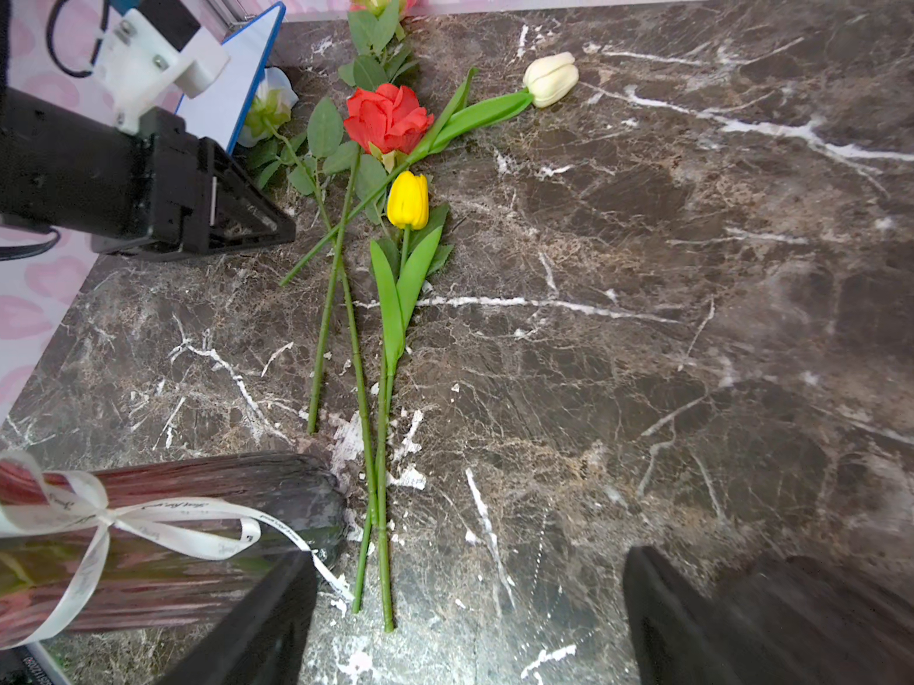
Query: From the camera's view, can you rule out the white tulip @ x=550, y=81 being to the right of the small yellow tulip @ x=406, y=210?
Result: No
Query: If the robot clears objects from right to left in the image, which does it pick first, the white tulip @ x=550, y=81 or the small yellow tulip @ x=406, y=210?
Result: The white tulip
